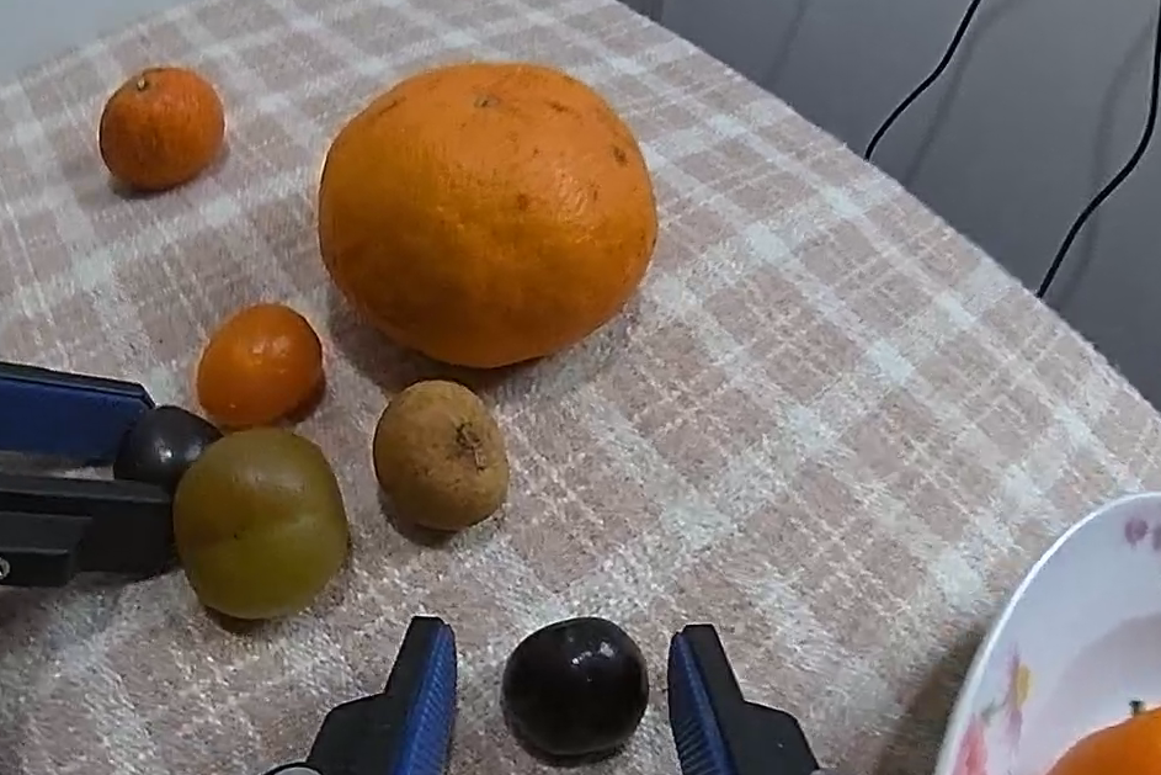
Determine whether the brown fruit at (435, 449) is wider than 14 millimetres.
yes
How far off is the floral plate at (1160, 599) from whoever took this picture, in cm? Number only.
12.8
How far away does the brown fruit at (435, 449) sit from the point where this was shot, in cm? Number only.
13.3
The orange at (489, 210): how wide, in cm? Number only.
6.9
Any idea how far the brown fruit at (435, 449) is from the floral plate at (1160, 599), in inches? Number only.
6.4
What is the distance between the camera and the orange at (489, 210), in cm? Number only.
13.2
